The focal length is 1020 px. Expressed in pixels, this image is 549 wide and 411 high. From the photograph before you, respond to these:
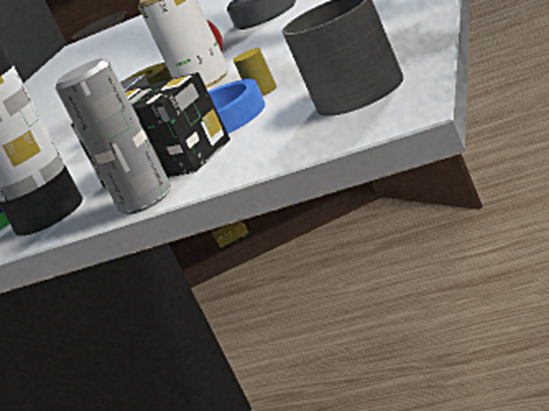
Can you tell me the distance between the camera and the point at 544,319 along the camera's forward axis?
7.097 feet

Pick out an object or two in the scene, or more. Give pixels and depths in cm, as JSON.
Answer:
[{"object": "can", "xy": [183, 33], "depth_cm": 116.8}]

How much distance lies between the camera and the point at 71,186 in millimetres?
989

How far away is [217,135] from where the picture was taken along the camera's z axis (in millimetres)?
965

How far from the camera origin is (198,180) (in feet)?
3.002

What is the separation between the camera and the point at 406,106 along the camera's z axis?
862 mm

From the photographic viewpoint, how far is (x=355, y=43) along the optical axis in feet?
2.902

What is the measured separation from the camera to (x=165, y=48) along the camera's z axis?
3.876 feet

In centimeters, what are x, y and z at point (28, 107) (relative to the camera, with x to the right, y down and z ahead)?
(-23.4, -9.3, 95.5)

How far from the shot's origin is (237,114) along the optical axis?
998mm
